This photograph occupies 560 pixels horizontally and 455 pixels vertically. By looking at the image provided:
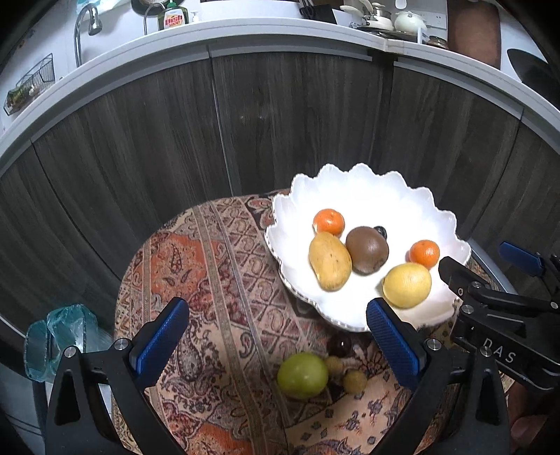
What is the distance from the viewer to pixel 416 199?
0.984ft

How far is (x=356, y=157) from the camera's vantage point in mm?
585

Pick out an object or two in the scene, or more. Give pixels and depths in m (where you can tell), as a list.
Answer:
- blue-green plastic bag (59, 336)
- dark round fruit (340, 344): 0.196 m
- patterned cloth (210, 280): 0.275 m
- green fruit (302, 375): 0.159 m

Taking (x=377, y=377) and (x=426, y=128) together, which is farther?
(x=426, y=128)

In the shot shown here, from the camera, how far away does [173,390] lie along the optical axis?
17.2 centimetres

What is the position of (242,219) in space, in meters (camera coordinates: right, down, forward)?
(-0.059, -0.029, 0.351)

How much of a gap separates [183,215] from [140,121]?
0.663ft

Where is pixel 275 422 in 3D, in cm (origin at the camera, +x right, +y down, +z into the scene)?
(-0.2, 18.2, 15.5)

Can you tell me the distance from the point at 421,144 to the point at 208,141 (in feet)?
1.63

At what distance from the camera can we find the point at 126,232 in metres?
0.42

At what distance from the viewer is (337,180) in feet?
1.11

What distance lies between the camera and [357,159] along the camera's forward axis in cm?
59.2

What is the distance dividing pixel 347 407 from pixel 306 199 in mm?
281

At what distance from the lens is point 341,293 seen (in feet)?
0.82

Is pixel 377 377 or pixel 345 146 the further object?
pixel 345 146

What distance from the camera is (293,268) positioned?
0.25 meters

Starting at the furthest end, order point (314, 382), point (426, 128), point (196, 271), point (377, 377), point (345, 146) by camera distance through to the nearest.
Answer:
point (345, 146), point (426, 128), point (196, 271), point (377, 377), point (314, 382)

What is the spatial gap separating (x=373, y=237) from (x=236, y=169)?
0.34 metres
